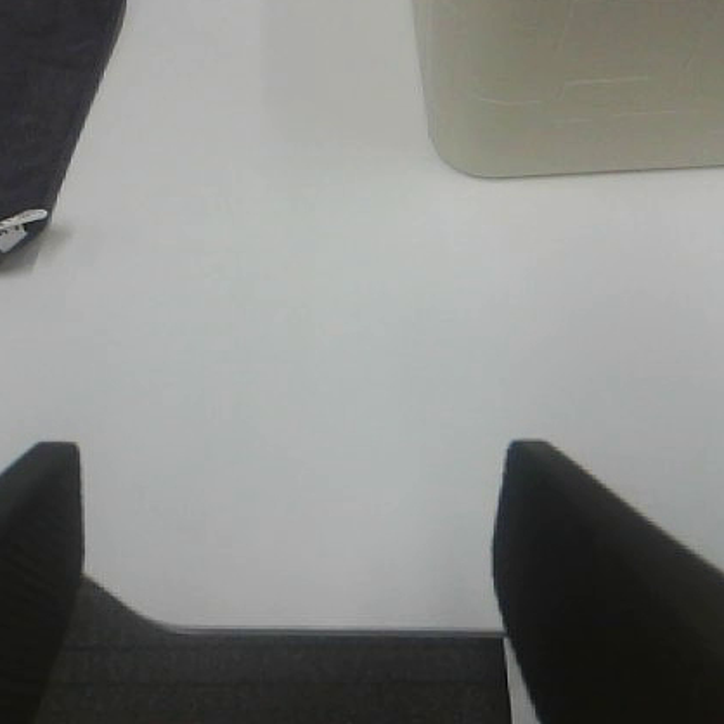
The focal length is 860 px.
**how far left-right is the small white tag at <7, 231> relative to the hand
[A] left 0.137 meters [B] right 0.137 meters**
[A]

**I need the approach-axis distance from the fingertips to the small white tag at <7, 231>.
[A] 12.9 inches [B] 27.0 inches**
[A]

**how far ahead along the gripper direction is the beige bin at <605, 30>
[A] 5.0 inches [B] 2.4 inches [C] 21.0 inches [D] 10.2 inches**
[D]

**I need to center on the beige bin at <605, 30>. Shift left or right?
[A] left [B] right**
[B]

